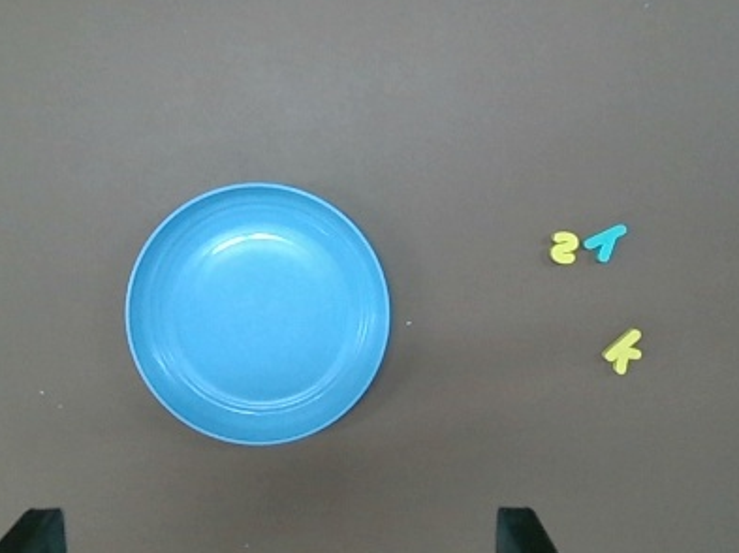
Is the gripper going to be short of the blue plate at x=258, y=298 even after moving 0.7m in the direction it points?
no
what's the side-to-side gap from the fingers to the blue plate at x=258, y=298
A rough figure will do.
left by 0.04m
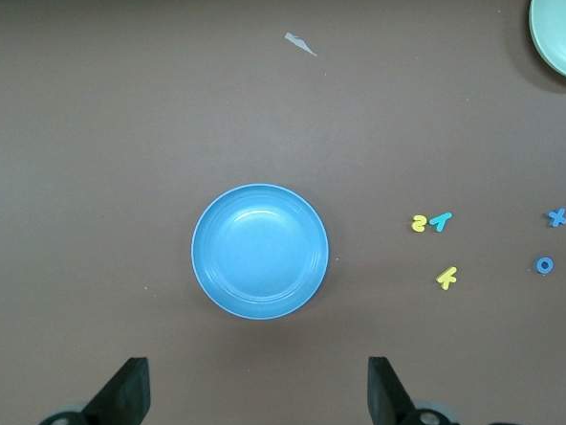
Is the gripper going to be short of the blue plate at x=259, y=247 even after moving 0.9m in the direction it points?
no
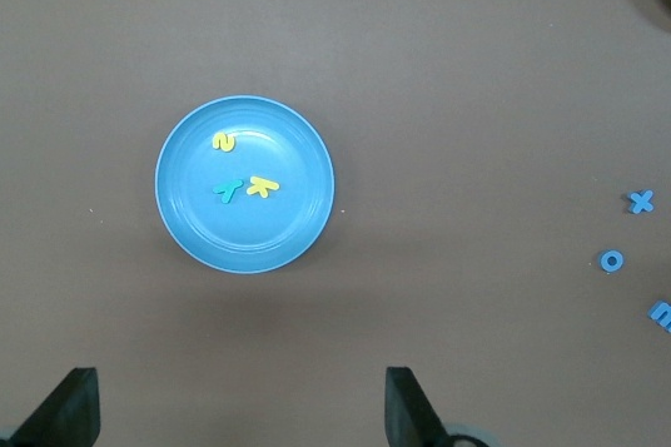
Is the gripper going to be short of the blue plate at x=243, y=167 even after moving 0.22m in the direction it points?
yes
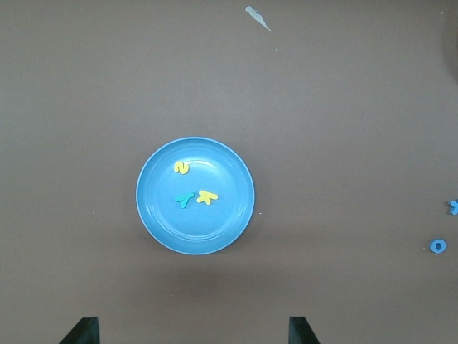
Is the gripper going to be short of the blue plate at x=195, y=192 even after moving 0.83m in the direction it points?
no
